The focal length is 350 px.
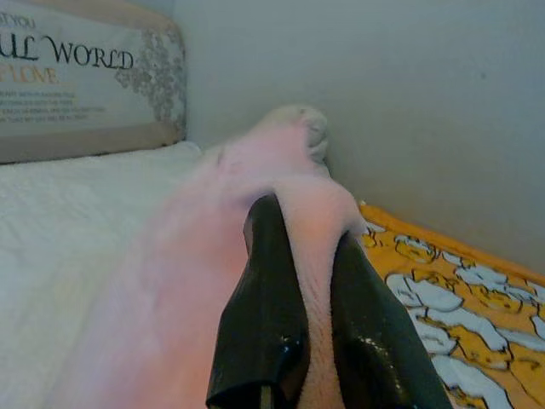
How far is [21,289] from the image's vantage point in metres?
0.512

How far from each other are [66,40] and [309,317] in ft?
3.718

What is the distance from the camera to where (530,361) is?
0.618 meters

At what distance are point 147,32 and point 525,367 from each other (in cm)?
135.6

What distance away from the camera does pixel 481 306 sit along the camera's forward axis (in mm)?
753

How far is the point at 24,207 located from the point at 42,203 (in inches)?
1.50

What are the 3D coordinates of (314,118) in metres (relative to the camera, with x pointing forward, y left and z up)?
(1.018, -0.128, 0.248)

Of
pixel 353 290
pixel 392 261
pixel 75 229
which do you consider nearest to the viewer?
pixel 353 290

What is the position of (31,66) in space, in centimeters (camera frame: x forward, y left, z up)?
(86.2, 59.9, 34.1)

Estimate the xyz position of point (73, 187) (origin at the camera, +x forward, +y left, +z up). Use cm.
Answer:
(83.7, 48.0, 3.7)

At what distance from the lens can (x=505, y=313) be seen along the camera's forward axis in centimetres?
74.5

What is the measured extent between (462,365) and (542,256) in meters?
0.570

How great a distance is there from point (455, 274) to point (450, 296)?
0.395ft

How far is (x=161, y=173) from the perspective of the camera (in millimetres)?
1045

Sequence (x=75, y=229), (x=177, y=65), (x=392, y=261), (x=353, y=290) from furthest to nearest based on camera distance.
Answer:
(x=177, y=65) → (x=392, y=261) → (x=75, y=229) → (x=353, y=290)

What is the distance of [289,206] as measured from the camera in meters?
0.084

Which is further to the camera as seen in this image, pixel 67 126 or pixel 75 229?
pixel 67 126

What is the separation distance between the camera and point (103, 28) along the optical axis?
1.026m

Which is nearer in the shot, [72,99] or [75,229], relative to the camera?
[75,229]

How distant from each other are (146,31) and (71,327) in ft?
3.416

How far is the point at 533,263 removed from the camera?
3.115 ft

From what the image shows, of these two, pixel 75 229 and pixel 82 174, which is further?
pixel 82 174

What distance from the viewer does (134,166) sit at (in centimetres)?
104.2
